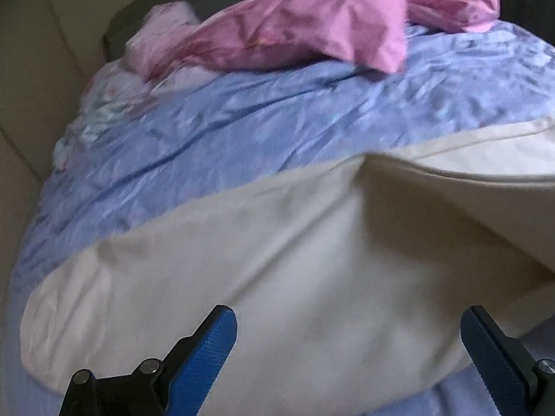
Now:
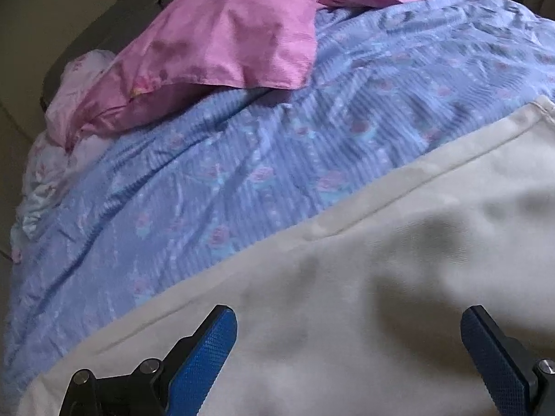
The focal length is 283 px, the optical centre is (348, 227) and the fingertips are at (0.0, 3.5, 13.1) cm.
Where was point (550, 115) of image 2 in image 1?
out of view
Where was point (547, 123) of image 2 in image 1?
out of view
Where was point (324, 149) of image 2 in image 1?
[413, 114]
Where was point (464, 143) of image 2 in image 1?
[501, 128]
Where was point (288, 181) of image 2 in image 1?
[389, 126]
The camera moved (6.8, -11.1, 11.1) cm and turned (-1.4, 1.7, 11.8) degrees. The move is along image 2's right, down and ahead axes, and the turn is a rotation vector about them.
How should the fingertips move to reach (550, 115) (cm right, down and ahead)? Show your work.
In image 1: out of view, so can't triangulate
Estimated depth ≈ 21.6 cm
Right of the camera ≈ 20.5 cm
Down from the camera ≈ -11.5 cm
Offset = (right, down, depth) - fingertips = (20.5, -11.5, 21.6) - (0.0, 3.5, 13.1) = (20.5, -15.0, 8.5) cm
Between the fingers? no
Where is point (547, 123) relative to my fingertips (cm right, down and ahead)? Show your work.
In image 1: out of view, so can't triangulate
Estimated depth ≈ 21.5 cm
Right of the camera ≈ 19.8 cm
Down from the camera ≈ -10.4 cm
Offset = (right, down, depth) - fingertips = (19.8, -10.4, 21.5) - (0.0, 3.5, 13.1) = (19.8, -13.9, 8.4) cm
Between the fingers? no
